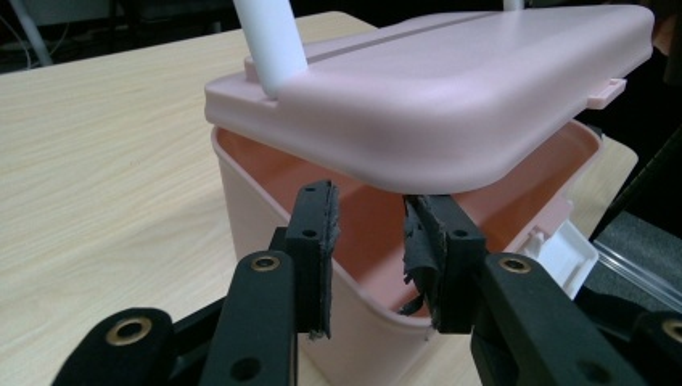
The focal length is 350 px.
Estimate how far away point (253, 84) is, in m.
0.161
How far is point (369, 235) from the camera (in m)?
0.312
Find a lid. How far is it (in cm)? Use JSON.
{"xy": [425, 100], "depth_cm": 9.0}
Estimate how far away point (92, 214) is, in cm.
29.4
